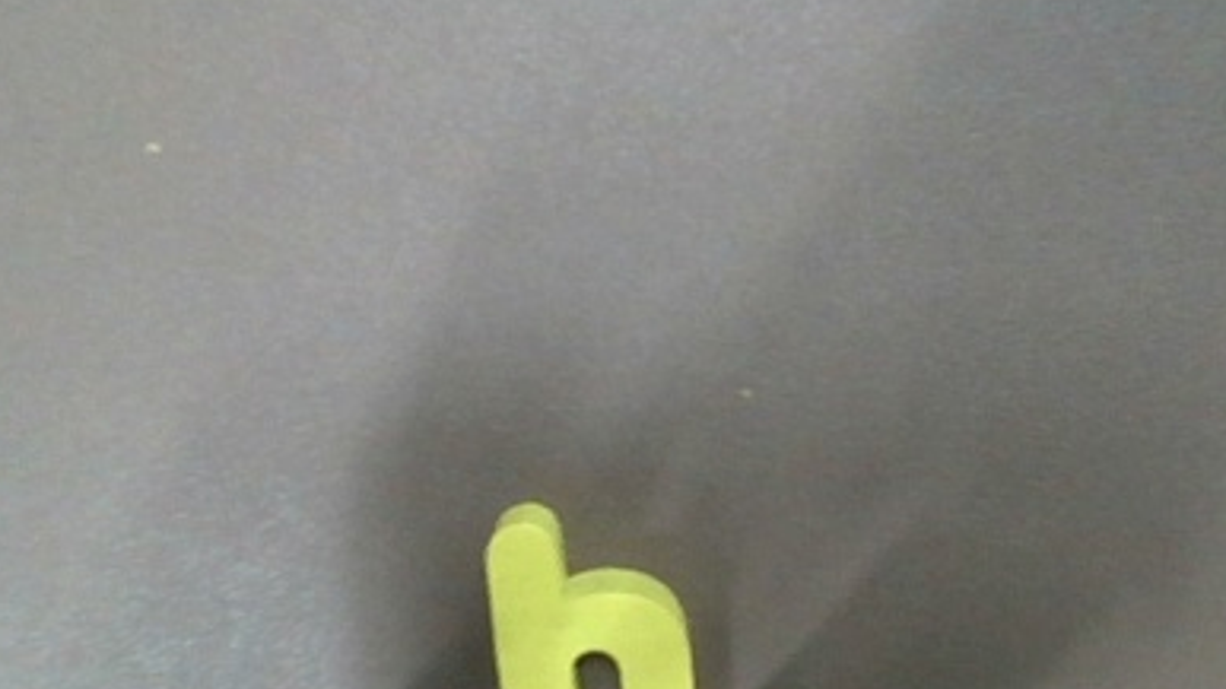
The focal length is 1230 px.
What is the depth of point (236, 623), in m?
0.155
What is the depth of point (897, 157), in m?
0.147
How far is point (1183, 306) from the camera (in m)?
0.149
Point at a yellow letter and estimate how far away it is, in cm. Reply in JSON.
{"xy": [554, 617], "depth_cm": 14.6}
